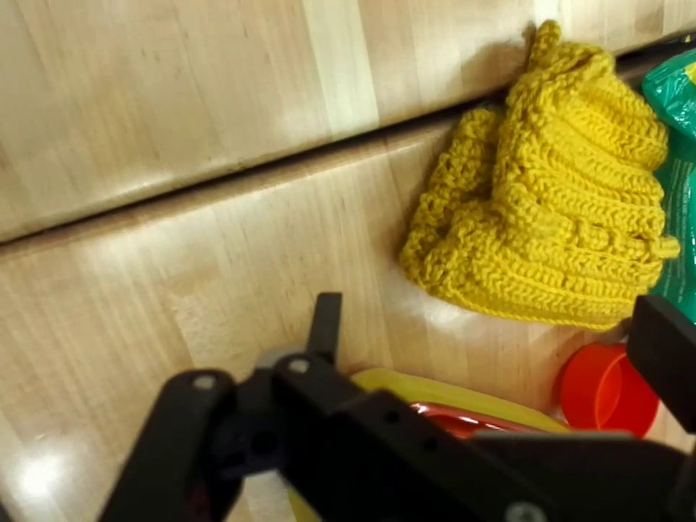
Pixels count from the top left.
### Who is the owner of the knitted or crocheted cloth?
The photo cannot show this.

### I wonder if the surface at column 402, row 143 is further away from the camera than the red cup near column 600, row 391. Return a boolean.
false

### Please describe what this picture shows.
A dark robotic gripper is positioned over a light wooden surface holding a crumpled yellow knitted or crocheted cloth, a red cup-like object, a green package and a partly hidden yellow and red item.

